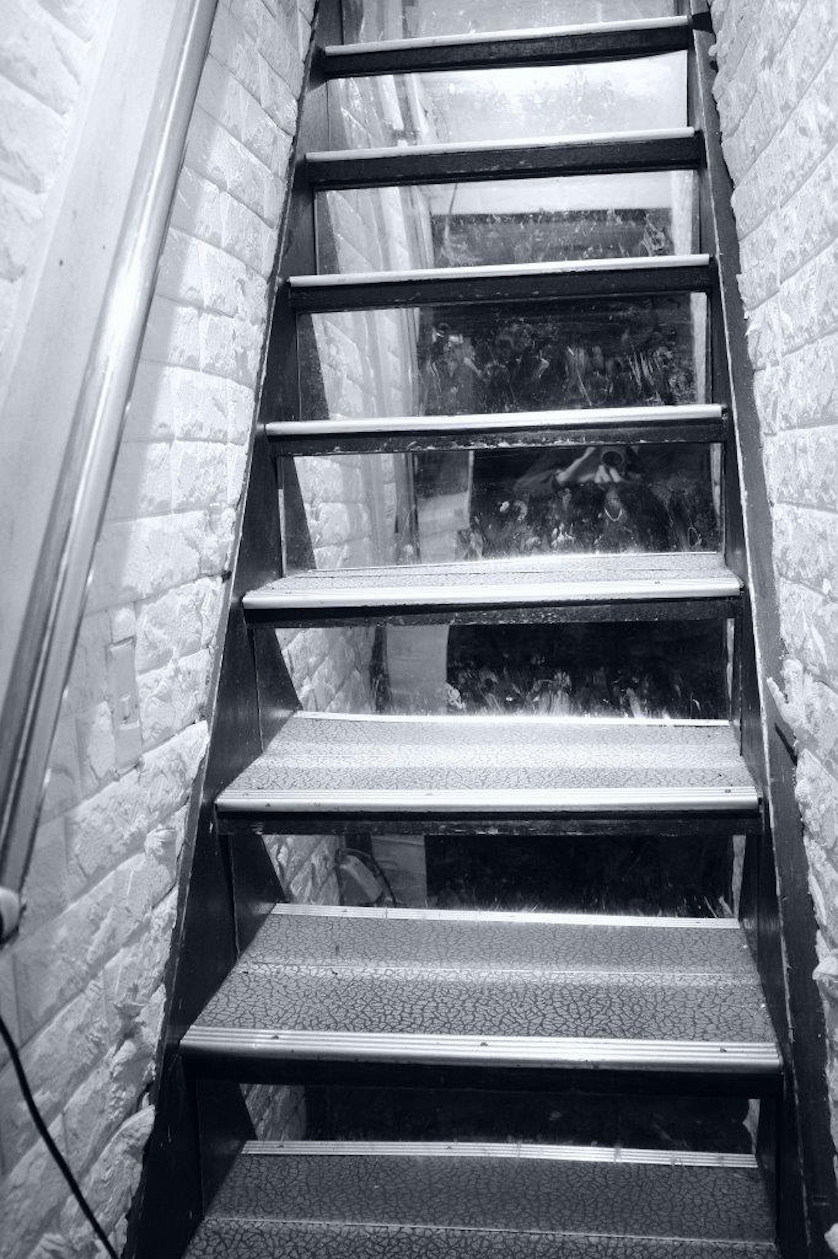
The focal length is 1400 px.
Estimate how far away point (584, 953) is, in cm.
139.0
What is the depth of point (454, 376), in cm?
188.8
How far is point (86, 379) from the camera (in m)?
1.04
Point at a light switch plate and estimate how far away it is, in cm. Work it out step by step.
Pixel: (125, 703)
Endpoints: (120, 642), (128, 768)
Apparent size = sqrt((128 - 120)**2 + (768 - 642)**2) = 126 px
True size ~ 11.5 cm
Distance = focal length * true size / apparent size = 1400 * 11.5 / 126 = 127.8 cm
